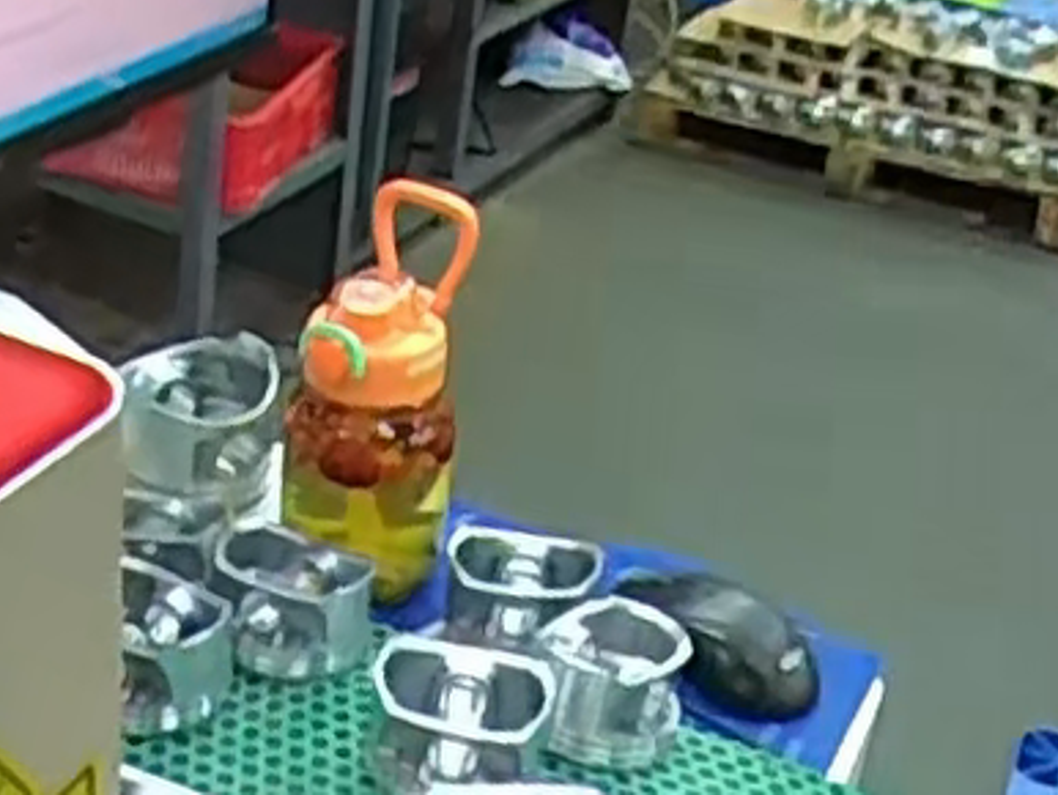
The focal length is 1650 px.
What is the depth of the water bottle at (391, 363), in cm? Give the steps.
Edges: (425, 182), (377, 599)
Real size ≈ 21.8 cm
Size in the image = √((425 − 377)² + (599 − 182)²) = 420 px
Depth = focal length × real size / size in the image = 1650 × 21.8 / 420 = 85.6 cm
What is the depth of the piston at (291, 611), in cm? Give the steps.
Edges: (210, 585), (372, 585)
Real size ≈ 7.8 cm
Size in the image = 372 − 210 = 162 px
Depth = focal length × real size / size in the image = 1650 × 7.8 / 162 = 79.4 cm
